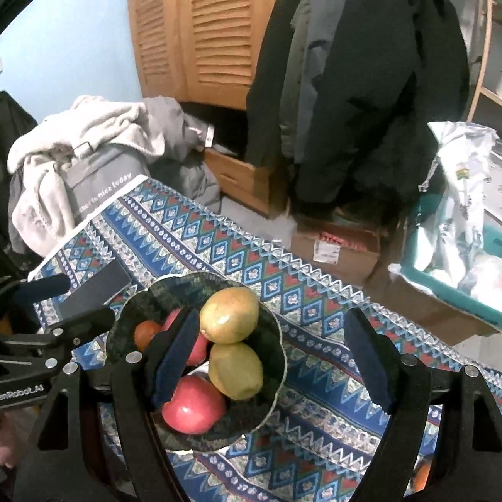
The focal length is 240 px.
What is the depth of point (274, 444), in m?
0.205
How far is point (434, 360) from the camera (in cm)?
25.9
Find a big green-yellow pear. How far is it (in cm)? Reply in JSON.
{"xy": [229, 316], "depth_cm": 25.0}
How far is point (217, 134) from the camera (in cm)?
91.0
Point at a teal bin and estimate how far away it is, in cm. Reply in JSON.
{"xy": [457, 299], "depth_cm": 36.7}
